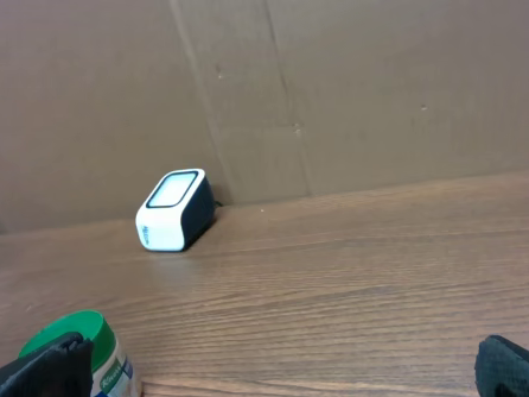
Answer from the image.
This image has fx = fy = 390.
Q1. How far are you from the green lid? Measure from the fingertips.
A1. 28.5 cm

